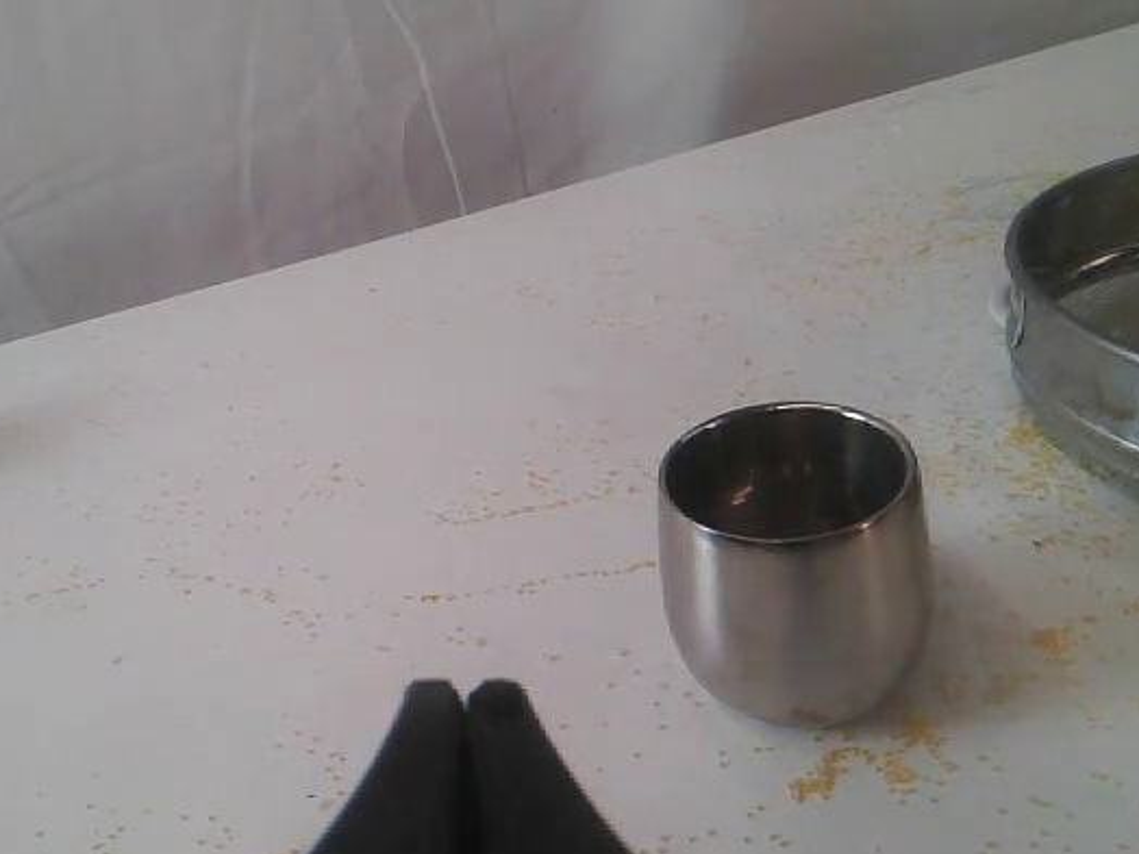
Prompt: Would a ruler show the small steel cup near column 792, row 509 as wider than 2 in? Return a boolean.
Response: True

